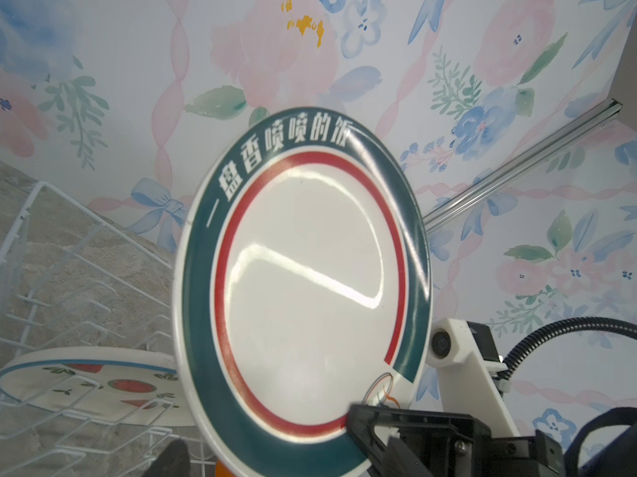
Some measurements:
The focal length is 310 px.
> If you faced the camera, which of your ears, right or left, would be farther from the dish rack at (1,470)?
left
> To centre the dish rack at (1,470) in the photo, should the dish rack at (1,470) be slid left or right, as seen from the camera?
right
